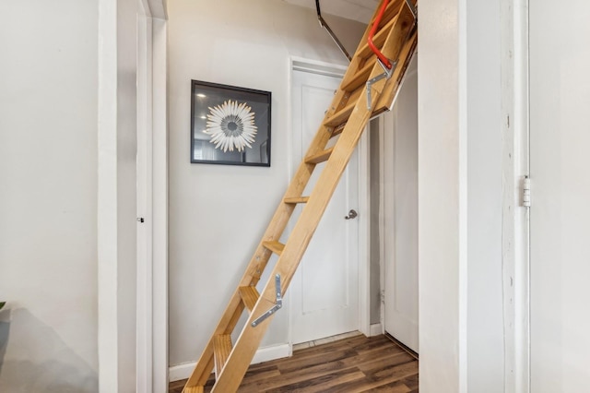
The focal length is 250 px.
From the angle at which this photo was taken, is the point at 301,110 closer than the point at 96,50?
No

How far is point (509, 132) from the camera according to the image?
0.82 m

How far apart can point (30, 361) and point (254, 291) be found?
848 mm

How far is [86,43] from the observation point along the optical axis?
21.4 inches

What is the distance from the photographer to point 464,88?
0.83 meters

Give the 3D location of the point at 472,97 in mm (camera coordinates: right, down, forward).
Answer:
(593, -331, 839)

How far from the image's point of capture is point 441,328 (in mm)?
874

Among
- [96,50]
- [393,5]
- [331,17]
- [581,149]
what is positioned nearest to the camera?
[96,50]

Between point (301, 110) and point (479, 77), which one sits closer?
point (479, 77)

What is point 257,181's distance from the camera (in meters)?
1.71

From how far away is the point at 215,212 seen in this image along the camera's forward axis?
162 cm

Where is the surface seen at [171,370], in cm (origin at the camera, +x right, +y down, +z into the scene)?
(-74, 105, 151)

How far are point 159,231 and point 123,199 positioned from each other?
2.82 feet

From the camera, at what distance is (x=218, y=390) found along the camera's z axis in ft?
3.00

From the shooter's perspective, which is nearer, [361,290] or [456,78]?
[456,78]

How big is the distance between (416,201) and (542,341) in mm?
1098

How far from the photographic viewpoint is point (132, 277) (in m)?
0.67

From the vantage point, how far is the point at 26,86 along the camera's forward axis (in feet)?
1.70

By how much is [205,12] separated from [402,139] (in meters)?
1.59

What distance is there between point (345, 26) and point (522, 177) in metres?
1.74

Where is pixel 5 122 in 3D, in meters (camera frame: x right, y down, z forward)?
(-0.59, -0.15, 0.51)

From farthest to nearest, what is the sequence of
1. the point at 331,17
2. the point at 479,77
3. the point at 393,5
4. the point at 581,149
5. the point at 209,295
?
1. the point at 331,17
2. the point at 209,295
3. the point at 393,5
4. the point at 479,77
5. the point at 581,149

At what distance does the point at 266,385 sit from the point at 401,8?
2068 millimetres
